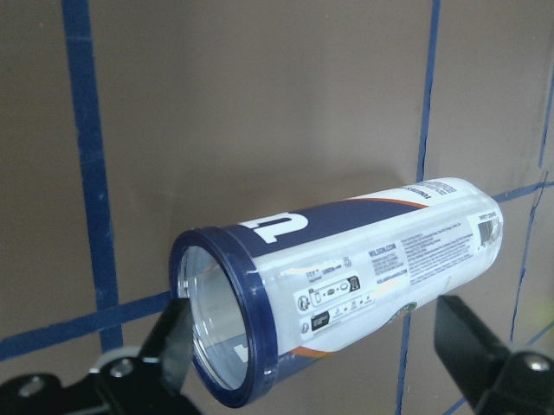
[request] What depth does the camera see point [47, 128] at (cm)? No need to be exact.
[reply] 16cm from the camera.
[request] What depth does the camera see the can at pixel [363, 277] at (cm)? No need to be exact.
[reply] 18cm from the camera.
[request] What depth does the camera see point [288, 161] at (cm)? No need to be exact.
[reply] 24cm from the camera.
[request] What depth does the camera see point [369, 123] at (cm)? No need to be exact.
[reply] 27cm from the camera.
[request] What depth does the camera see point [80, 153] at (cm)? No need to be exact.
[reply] 17cm from the camera.
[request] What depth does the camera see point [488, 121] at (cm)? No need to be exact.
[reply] 37cm from the camera.
